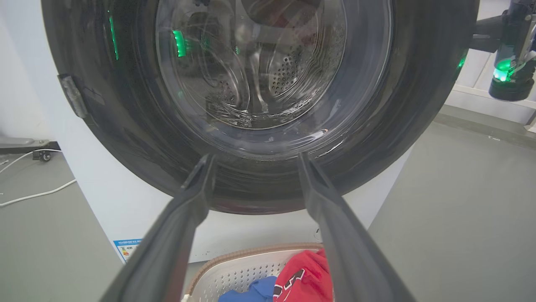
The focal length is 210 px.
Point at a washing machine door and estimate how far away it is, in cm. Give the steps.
Location: (418, 105)
Edge pixels: (75, 107), (441, 107)
Apparent span = 441 - 75 = 366 px
Real span ≈ 48.2 cm
Distance = focal length * real span / apparent span = 210 * 48.2 / 366 = 27.7 cm
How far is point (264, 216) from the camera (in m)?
0.437
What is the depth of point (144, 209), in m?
0.365
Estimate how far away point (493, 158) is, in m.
1.041
